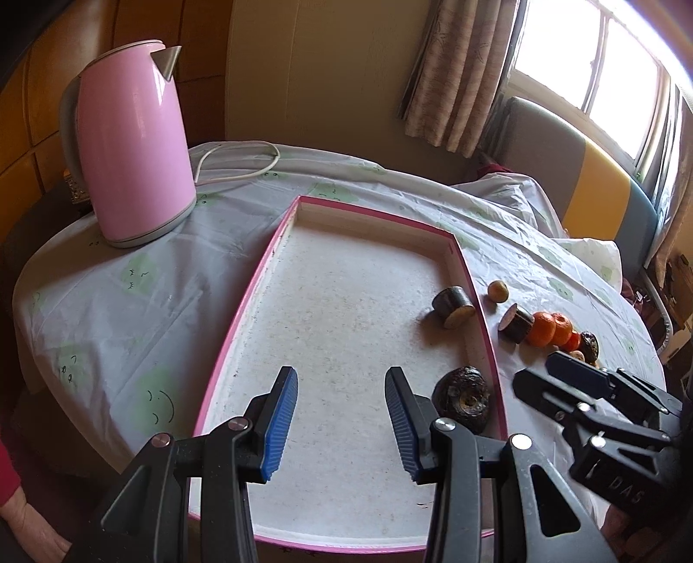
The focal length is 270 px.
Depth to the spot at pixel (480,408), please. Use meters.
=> 0.152 meters
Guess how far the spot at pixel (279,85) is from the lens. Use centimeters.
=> 103.8 centimeters
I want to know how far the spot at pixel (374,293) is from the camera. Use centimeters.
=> 23.8 centimeters
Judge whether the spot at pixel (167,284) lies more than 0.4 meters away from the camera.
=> no
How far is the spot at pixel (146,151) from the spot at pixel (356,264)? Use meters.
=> 0.258 meters
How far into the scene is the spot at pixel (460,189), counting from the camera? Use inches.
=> 27.3 inches
